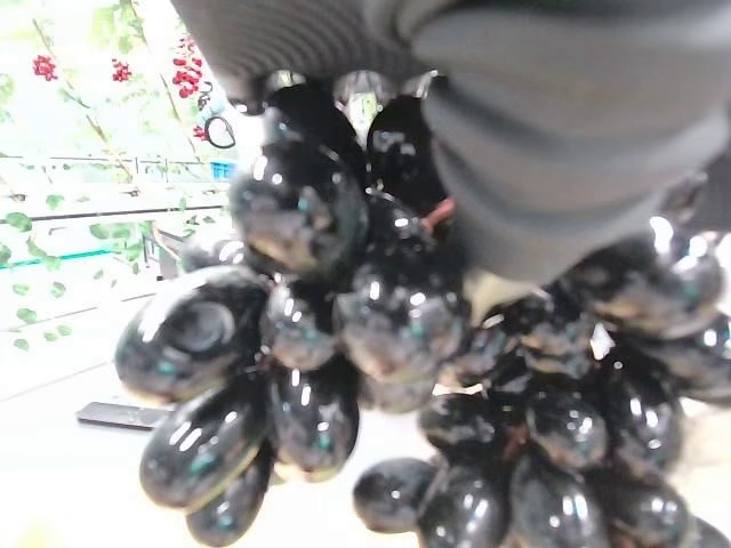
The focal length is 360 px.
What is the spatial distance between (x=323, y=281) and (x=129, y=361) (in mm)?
38

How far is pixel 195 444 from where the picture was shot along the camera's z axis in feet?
0.220

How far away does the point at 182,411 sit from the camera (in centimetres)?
7.2

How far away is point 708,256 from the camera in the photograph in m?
0.058

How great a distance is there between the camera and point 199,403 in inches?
2.86

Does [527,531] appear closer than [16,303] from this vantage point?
Yes

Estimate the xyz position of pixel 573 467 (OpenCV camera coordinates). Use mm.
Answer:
(40, 34, 71)

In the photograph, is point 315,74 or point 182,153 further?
point 182,153

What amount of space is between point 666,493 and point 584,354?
0.095ft

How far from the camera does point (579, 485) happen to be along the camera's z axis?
0.070m

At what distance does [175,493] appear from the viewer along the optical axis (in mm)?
65

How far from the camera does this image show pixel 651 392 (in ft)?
0.231

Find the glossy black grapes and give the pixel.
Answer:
(343,330)

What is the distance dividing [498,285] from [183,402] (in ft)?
0.214

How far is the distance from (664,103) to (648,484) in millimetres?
70

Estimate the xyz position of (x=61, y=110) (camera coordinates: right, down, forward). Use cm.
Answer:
(-49.0, -29.0, 55.6)

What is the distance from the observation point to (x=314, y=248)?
62mm
